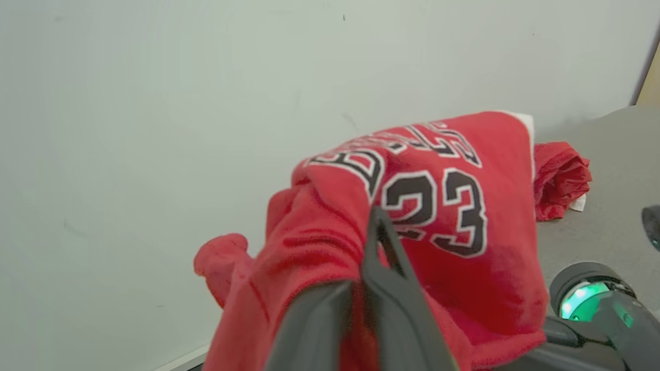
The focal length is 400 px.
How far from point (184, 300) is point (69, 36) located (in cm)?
41.5

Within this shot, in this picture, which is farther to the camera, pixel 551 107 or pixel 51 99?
pixel 551 107

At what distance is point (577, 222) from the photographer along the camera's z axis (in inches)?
22.00

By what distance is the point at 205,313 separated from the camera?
686 mm

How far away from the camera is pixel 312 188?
0.101 m

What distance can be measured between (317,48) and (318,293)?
57.6 cm

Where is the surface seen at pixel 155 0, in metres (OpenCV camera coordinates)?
(-0.200, -0.214, 0.460)

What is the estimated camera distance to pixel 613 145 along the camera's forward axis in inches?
30.20

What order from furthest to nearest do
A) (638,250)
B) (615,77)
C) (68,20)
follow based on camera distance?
1. (615,77)
2. (638,250)
3. (68,20)

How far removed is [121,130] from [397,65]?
46.3 centimetres

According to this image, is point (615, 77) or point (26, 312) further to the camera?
point (615, 77)

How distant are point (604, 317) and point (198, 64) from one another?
50.1 cm

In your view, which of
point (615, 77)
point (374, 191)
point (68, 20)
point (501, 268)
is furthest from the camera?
point (615, 77)

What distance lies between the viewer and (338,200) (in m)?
0.096

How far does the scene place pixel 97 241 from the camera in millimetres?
530

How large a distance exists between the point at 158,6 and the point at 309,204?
1.534ft

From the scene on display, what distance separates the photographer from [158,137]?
52.3 centimetres

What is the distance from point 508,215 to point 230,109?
1.621 feet

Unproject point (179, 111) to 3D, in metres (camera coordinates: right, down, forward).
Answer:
(-0.196, -0.098, 0.527)

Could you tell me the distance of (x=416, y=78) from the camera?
0.755m

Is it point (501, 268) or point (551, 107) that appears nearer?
point (501, 268)

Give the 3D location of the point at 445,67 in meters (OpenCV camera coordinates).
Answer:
(0.233, -0.238, 0.787)

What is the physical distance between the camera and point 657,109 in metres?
0.963
